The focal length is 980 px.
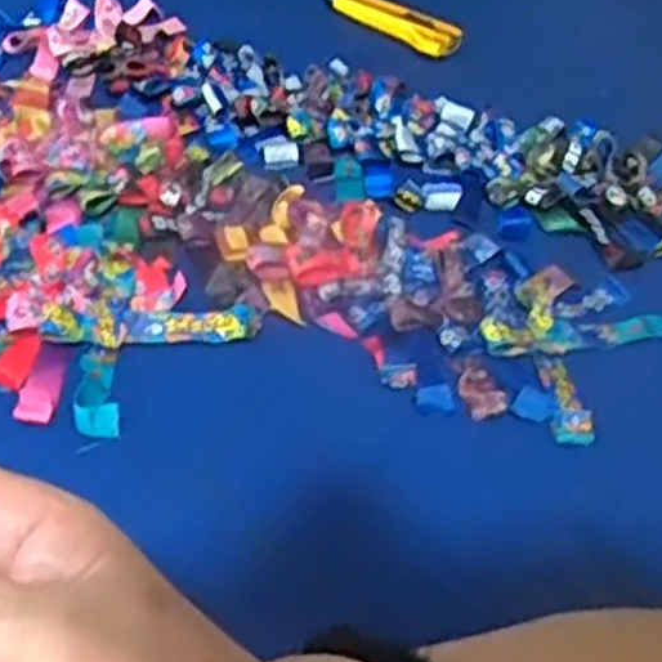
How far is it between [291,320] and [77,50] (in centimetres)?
36.1

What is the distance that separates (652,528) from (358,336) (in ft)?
0.626

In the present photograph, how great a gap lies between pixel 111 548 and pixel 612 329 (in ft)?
1.434

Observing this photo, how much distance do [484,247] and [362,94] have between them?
7.82 inches

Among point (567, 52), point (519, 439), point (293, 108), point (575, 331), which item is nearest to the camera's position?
point (519, 439)

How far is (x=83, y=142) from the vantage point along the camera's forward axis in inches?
27.83

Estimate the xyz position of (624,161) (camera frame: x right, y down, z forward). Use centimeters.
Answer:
(21.0, -12.2, 71.4)

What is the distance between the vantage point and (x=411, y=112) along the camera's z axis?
2.429 ft

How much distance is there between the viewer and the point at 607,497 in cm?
54.3

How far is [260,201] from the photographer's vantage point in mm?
679

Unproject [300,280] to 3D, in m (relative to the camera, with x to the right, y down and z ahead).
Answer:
(-0.019, -0.032, 0.615)

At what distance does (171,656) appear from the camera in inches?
9.17

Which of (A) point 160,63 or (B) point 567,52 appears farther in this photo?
(B) point 567,52

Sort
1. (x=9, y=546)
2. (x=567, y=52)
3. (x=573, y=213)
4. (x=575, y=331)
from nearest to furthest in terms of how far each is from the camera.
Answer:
(x=9, y=546) < (x=575, y=331) < (x=573, y=213) < (x=567, y=52)

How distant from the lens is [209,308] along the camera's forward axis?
0.611 m

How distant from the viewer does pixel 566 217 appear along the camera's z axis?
0.673 meters

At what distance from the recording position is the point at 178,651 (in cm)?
23.6

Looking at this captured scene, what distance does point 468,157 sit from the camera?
70.0 centimetres

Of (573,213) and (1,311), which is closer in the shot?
(1,311)

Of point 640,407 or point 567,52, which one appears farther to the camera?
point 567,52

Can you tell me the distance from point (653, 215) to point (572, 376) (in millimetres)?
159

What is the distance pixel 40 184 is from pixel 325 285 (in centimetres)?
22.6

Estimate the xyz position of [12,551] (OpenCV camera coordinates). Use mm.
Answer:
(-78, 54, 239)
